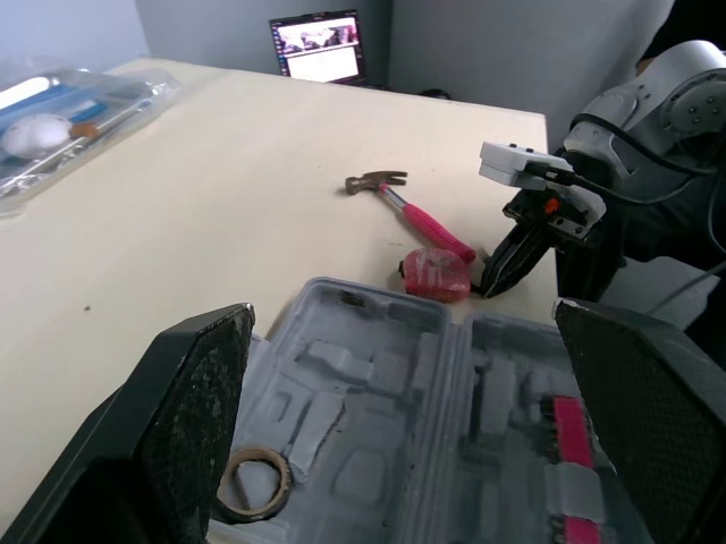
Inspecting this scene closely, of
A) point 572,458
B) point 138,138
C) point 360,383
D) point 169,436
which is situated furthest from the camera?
point 138,138

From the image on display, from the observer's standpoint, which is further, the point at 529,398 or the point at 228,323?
the point at 529,398

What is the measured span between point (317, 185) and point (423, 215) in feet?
0.446

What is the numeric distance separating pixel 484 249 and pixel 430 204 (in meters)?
0.090

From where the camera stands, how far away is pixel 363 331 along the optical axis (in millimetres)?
331

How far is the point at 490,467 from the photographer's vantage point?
0.252 metres

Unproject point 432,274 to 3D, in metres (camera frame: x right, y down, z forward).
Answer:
(0.056, 0.003, 0.377)

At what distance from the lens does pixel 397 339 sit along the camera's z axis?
325 mm

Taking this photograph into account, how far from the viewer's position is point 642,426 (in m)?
0.071

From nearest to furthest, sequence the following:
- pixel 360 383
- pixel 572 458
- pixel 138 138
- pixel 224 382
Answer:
pixel 224 382 < pixel 572 458 < pixel 360 383 < pixel 138 138

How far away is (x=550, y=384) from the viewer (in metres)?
0.295

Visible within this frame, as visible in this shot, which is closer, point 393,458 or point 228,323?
point 228,323

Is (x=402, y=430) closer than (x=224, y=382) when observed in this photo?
No

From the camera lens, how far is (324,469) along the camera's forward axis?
25.0 cm

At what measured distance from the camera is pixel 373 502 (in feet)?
0.780

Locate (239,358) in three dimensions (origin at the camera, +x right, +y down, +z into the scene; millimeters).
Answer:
(-26, 18, 94)

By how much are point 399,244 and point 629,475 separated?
0.362m

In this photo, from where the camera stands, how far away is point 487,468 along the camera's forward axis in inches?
9.92

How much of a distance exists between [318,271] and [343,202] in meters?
0.118

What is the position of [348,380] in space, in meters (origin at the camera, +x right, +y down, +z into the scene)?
(-0.011, 0.072, 0.296)

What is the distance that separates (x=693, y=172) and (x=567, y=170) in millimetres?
95

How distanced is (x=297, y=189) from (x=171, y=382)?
455 millimetres

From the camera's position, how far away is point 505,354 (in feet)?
1.038
